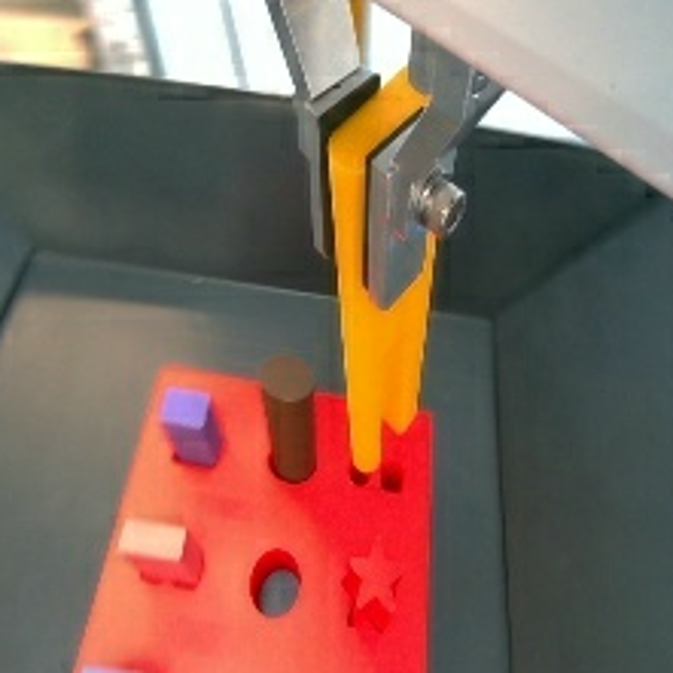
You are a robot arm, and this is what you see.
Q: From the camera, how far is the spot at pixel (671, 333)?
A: About 35.0cm
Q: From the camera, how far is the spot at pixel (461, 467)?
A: About 42.6cm
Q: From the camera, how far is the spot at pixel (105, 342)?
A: About 46.7cm
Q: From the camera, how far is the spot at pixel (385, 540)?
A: About 34.9cm
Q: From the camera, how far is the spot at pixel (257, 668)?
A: About 31.2cm
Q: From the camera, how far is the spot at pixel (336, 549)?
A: About 34.5cm
